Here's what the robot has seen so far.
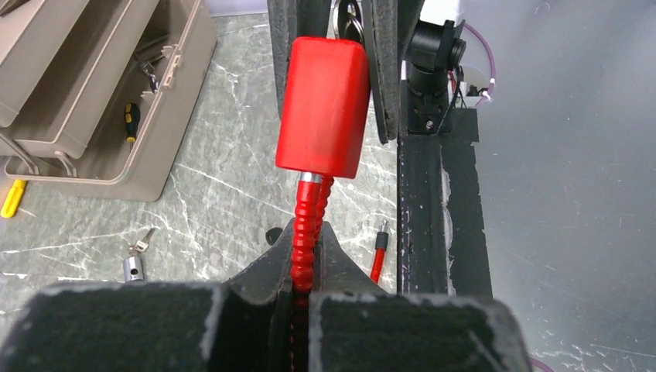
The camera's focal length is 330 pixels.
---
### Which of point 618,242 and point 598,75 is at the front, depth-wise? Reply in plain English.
Comparing how far point 618,242 and point 598,75 are from the camera, the nearer is point 618,242.

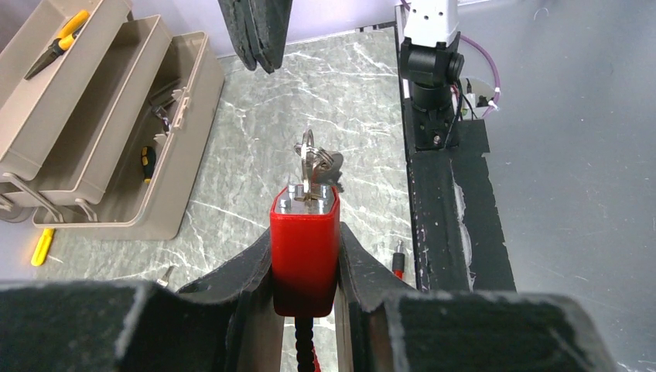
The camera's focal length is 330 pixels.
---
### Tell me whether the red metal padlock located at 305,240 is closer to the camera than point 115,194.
yep

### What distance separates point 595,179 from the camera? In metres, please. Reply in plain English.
Point 595,179 appears at a camera distance of 0.463 meters.

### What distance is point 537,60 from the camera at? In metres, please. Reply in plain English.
The camera sees point 537,60 at a depth of 0.581 meters.

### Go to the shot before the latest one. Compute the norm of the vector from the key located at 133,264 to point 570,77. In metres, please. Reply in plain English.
A string stretched from the key located at 133,264 to point 570,77 would measure 0.775 meters.

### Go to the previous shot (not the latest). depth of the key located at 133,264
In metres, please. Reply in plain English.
The photo places the key located at 133,264 at a depth of 0.510 meters.

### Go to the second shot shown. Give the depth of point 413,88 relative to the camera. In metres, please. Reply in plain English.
The estimated depth of point 413,88 from the camera is 0.545 meters.

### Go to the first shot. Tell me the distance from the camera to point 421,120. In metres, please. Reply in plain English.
By my estimate, point 421,120 is 0.553 meters from the camera.

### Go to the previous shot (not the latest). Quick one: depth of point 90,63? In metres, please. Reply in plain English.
From the lens, point 90,63 is about 0.495 meters away.

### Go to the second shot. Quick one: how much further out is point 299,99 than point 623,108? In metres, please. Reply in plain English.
Relative to the camera, point 299,99 is deeper than point 623,108 by 0.175 meters.

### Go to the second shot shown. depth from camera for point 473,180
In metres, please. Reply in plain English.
The camera is separated from point 473,180 by 0.503 meters.

